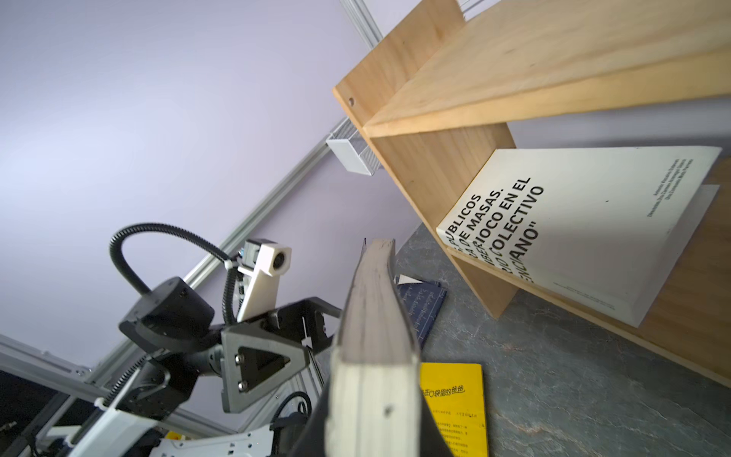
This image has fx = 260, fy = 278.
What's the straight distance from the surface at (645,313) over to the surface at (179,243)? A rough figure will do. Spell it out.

seven hundred seventy-six millimetres

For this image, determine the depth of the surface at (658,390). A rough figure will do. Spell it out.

three hundred twenty-three millimetres

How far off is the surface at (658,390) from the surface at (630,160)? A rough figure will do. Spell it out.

two hundred eighty-five millimetres

